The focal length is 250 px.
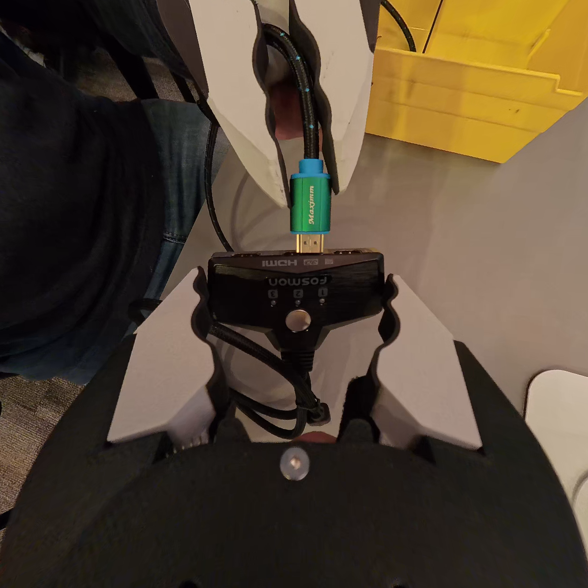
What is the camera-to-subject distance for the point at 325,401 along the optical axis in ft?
0.845

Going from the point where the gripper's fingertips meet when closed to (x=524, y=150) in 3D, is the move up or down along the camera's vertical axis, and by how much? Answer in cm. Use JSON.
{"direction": "up", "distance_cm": 15.9}

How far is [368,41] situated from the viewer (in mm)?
102

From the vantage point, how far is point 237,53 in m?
0.103

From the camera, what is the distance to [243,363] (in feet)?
0.898

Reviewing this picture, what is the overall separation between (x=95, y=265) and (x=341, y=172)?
0.989 ft

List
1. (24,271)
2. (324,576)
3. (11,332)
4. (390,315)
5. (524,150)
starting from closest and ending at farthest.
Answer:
(324,576), (390,315), (24,271), (11,332), (524,150)

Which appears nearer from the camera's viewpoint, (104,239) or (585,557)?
(585,557)

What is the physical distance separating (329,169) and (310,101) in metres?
0.029

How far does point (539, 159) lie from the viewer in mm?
294

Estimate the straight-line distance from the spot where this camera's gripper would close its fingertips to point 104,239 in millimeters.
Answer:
262

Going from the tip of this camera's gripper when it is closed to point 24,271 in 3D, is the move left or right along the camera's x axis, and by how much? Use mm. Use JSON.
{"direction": "left", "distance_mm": 254}

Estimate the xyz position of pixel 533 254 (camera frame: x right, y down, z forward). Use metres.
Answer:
(0.263, -0.044, 0.271)

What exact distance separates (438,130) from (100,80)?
1867mm

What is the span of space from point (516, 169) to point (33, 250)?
1.724ft

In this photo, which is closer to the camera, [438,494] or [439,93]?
[438,494]

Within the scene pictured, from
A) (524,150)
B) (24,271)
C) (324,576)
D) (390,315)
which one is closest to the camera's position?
(324,576)

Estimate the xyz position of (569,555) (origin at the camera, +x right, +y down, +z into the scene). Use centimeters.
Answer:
(4.7, 4.5, 4.2)

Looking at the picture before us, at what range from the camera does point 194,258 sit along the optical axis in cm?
30.7

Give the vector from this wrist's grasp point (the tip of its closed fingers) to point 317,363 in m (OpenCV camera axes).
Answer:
(0.025, 0.090, 0.115)

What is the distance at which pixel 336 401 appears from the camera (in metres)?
0.257

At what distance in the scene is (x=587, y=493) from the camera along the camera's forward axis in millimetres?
214

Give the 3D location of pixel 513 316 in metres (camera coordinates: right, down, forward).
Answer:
(0.230, 0.024, 0.259)

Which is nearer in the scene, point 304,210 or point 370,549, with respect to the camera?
point 370,549

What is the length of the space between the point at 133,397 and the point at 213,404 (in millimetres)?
21

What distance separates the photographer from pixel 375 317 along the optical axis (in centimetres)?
27.2

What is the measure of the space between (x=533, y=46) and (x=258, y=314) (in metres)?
0.496
